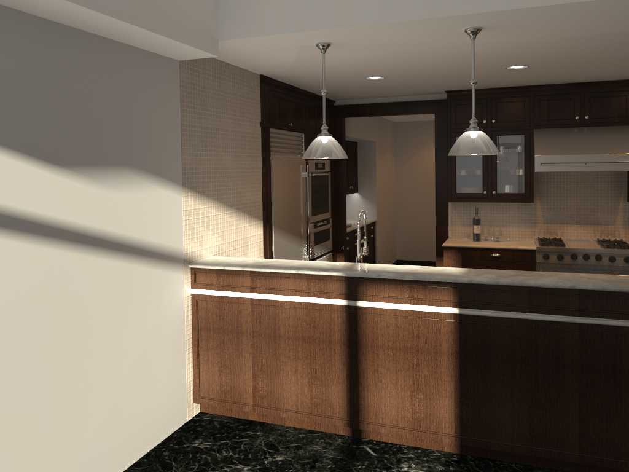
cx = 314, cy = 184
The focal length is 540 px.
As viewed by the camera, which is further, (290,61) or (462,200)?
(462,200)

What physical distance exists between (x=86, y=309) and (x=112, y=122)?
1.03 meters

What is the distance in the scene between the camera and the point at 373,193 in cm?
877

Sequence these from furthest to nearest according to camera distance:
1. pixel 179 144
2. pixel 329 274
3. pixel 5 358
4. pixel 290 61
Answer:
pixel 290 61, pixel 179 144, pixel 329 274, pixel 5 358

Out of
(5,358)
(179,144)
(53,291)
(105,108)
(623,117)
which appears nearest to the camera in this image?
(5,358)

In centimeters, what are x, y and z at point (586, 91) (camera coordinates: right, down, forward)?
(282, -97, 561)

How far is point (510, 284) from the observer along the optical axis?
3.06 metres

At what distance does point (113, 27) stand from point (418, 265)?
7.74 metres

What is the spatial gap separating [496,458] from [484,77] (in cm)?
335

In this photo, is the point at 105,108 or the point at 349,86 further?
the point at 349,86

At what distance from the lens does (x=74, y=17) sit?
104 inches

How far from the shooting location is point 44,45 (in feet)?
8.64

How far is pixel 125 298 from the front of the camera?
317 centimetres

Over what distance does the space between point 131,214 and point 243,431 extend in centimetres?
164

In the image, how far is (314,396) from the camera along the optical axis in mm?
3525

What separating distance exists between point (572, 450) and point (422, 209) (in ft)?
23.4

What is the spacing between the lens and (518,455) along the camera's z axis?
10.4 feet

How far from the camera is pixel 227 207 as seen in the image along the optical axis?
14.1ft

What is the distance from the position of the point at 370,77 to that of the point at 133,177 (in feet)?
8.59

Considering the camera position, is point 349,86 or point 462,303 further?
point 349,86

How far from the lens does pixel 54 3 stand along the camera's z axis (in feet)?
7.89

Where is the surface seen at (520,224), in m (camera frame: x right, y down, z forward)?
(2.34, 0.45, 6.15)

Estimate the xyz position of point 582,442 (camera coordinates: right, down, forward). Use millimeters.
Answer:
(1475, 1416, 2984)
